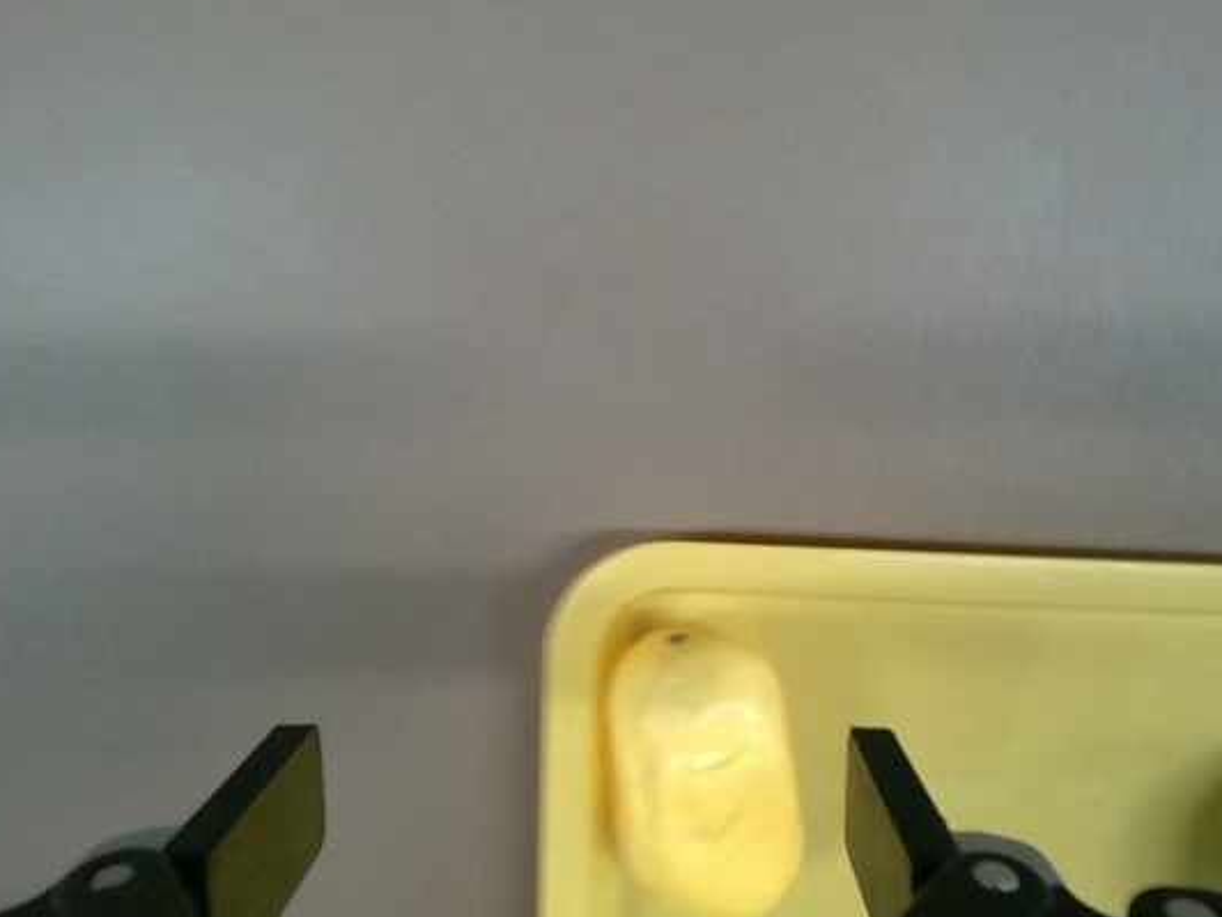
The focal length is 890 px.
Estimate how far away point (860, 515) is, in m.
0.26
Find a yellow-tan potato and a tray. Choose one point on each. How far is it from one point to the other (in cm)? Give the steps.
Yellow-tan potato: pixel (699, 782), depth ≈ 23.6 cm
Tray: pixel (1004, 649), depth ≈ 26.0 cm
Gap in the image plane ≈ 9.6 cm
Depth gap = 26.0 - 23.6 = 2.4 cm
Total distance = √(gap in the image plane² + depth gap²) = √(9.6² + 2.4²) = 9.9 cm
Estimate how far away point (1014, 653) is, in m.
0.26
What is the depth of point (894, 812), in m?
0.12
